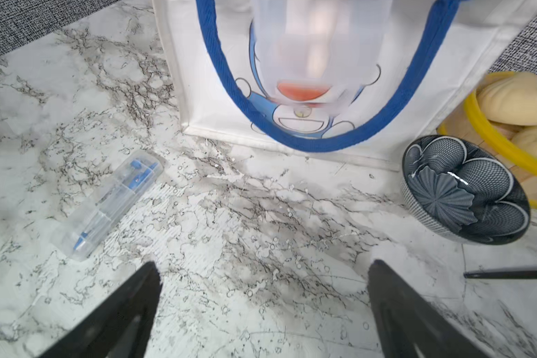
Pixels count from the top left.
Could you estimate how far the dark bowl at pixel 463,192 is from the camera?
About 270 mm.

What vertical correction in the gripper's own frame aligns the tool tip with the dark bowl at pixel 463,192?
78 mm down.

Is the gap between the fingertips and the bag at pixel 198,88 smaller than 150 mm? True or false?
False.

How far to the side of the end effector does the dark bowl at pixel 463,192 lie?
233 mm to the right.

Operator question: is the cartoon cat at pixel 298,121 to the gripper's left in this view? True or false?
False.

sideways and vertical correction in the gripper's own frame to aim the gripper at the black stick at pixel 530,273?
279 mm to the right, 132 mm down.

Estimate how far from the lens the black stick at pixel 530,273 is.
About 242 mm.

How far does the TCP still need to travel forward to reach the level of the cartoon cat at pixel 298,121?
About 188 mm.

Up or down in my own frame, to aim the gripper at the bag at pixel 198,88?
Up.

